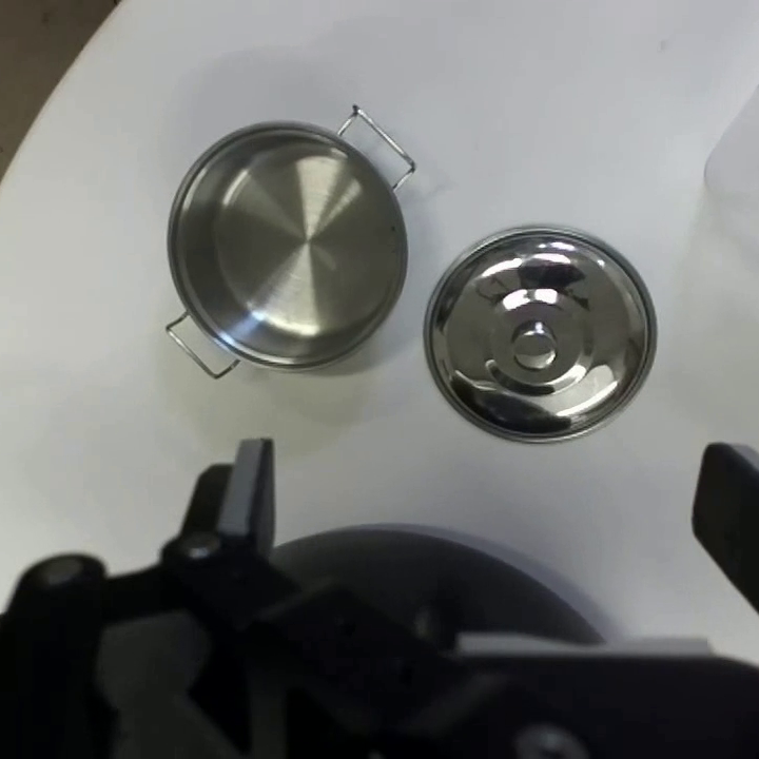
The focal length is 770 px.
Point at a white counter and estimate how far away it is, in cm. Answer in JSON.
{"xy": [84, 423], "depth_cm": 40.8}
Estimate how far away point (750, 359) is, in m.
0.312
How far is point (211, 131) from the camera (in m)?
0.343
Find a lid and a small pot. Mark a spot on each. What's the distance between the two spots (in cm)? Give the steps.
Lid: pixel (540, 317), depth: about 32.5 cm
Small pot: pixel (290, 246), depth: about 34.6 cm
Difference across the image: about 11.2 cm
Depth difference = 34.6 - 32.5 = 2.1 cm
Distance = sqrt(difference across the image^2 + depth difference^2) = sqrt(11.2^2 + 2.1^2) = 11.4 cm
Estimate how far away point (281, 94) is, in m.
0.330
